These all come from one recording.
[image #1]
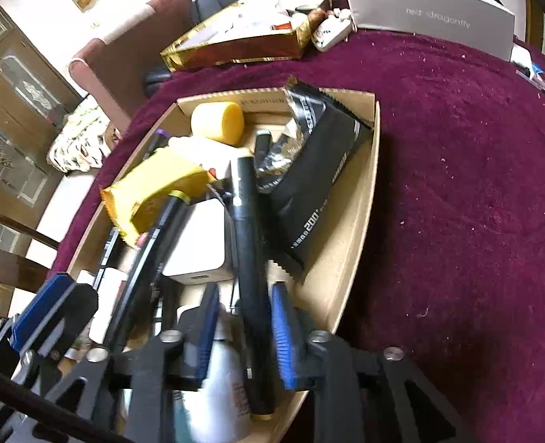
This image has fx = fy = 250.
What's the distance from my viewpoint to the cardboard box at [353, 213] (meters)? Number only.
0.160
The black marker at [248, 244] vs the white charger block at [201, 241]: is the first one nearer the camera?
yes
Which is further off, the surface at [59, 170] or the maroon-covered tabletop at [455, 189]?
surface at [59, 170]
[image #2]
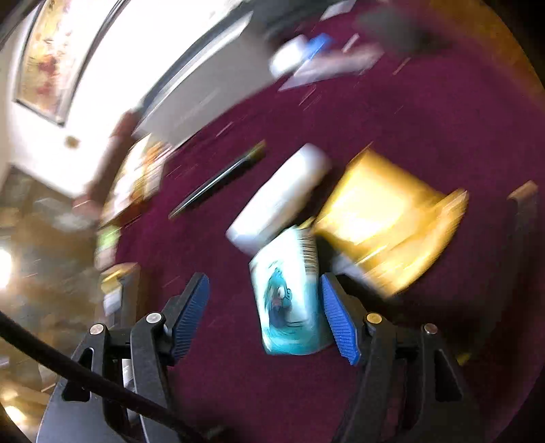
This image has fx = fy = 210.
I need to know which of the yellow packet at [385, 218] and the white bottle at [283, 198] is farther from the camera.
white bottle
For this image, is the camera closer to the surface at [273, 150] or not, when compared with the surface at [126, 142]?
yes
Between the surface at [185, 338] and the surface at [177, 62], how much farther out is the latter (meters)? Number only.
0.967
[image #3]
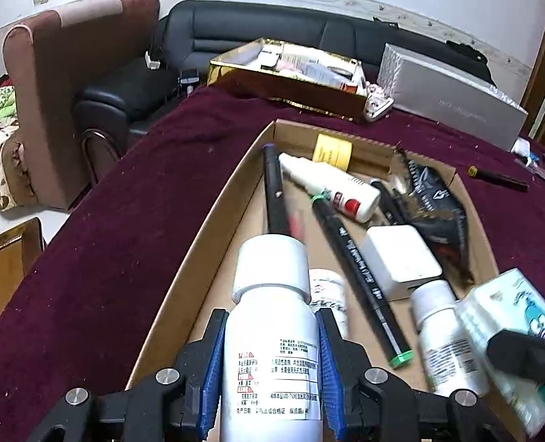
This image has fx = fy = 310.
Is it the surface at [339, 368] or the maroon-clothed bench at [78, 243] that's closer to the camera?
surface at [339, 368]
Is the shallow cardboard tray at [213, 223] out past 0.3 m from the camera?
no
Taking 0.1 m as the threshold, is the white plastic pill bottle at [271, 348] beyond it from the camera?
no
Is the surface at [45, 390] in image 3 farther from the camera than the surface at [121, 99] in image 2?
no
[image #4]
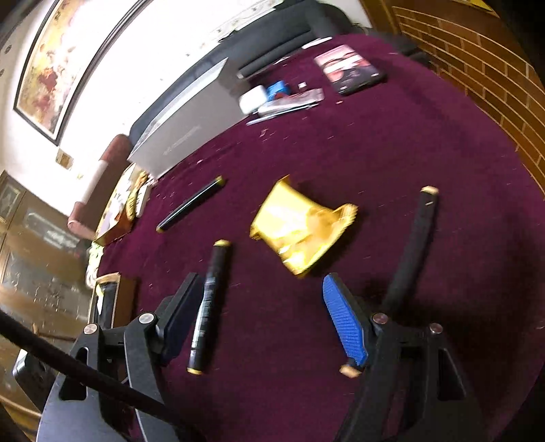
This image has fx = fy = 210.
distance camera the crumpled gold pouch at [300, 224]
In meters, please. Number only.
0.162
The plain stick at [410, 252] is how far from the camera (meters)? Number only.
0.116
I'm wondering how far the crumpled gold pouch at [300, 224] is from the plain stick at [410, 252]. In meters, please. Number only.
0.087
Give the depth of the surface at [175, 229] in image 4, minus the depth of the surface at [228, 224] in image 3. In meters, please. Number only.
0.106
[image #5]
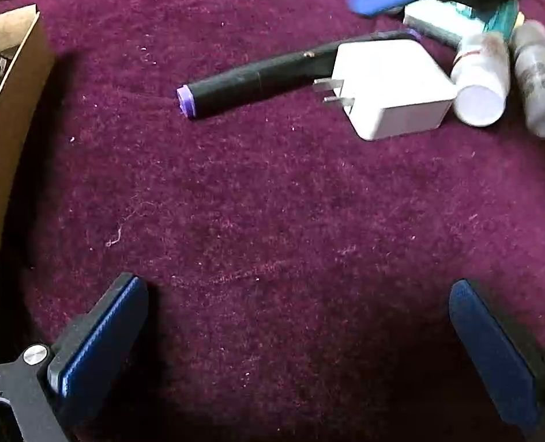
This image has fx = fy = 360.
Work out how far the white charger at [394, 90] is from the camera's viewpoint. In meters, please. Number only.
0.138
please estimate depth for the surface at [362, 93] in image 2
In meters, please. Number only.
0.163
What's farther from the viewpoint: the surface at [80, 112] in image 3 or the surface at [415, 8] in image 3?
surface at [415, 8] in image 3
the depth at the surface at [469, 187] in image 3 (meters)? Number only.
0.339
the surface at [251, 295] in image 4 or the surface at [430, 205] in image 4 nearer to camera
surface at [430, 205] in image 4
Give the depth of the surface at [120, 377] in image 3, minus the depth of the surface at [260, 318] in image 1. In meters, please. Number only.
0.021
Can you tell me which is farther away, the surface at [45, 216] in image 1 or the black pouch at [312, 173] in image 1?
surface at [45, 216] in image 1
